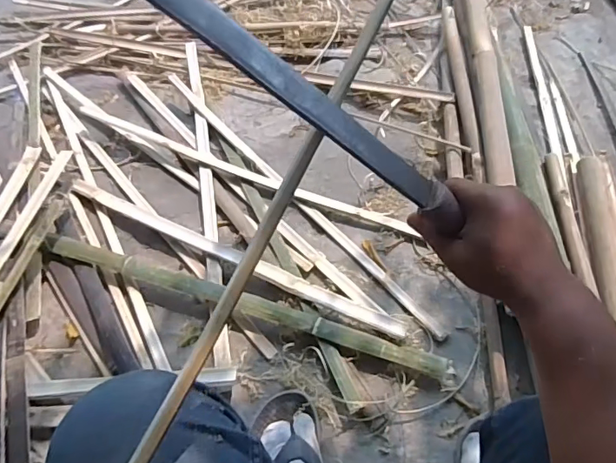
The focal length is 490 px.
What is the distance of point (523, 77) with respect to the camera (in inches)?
46.69

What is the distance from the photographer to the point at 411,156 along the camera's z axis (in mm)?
1080

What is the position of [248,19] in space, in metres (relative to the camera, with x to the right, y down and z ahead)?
(-0.167, -0.606, 1.385)

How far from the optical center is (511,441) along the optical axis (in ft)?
1.41

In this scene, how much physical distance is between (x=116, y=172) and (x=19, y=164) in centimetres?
20.0

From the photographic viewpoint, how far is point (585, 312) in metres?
0.35

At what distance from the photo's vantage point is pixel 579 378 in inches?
12.90

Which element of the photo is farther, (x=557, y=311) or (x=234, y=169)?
(x=234, y=169)

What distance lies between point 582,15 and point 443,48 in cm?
47.7

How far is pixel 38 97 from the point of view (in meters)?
1.29

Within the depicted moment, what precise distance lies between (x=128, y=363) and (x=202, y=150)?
0.49 metres

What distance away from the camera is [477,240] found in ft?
1.25

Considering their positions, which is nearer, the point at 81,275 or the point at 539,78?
the point at 81,275

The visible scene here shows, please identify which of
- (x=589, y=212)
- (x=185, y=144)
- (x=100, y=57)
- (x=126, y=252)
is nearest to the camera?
(x=589, y=212)

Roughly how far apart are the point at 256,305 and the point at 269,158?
0.37 meters

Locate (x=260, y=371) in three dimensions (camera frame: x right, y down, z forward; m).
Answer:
(-0.081, 0.243, 0.871)

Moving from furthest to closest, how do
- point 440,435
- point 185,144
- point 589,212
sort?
point 185,144, point 589,212, point 440,435

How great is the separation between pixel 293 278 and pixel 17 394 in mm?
488

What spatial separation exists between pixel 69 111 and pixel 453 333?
1.06 metres

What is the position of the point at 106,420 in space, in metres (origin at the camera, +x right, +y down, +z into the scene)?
(-0.162, 0.152, 0.417)

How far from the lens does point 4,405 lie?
852mm

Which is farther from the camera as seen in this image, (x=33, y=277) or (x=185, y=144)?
(x=185, y=144)

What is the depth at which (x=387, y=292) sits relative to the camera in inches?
35.99
